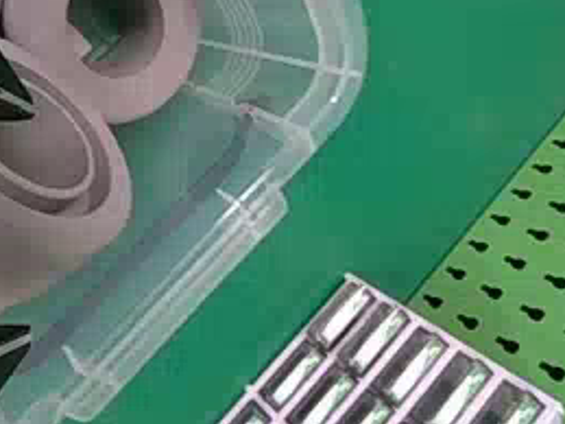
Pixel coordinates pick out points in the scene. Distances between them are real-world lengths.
distance the spot at pixel (382, 1) to the spot at pixel (341, 202) = 7.3 in
the spot at pixel (323, 339) or the spot at pixel (489, 278) in front = The spot at pixel (323, 339)
depth at the spot at pixel (341, 202) = 19.0 in
which farther the spot at pixel (382, 1) vs the spot at pixel (179, 258) = The spot at pixel (382, 1)
depth to the spot at pixel (193, 68) = 10.8 in
3D distance between the spot at pixel (179, 258) and the spot at pixel (193, 68) = 5.2 in
depth of the spot at pixel (271, 387) = 18.7 in
